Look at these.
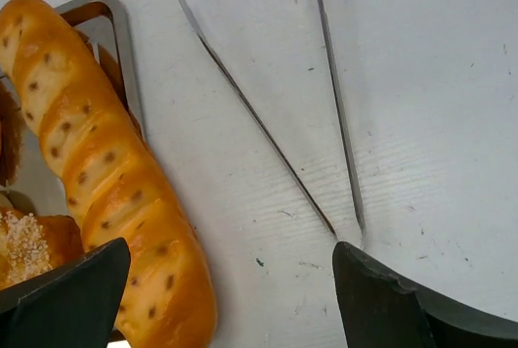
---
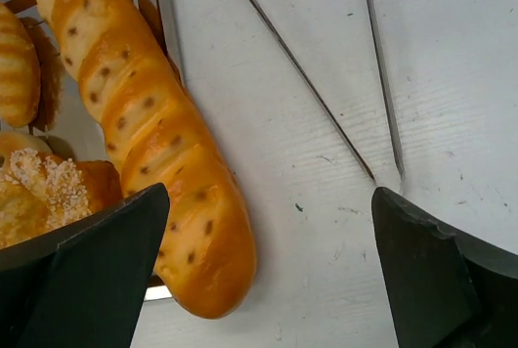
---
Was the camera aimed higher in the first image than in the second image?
yes
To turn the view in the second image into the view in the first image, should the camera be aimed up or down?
up
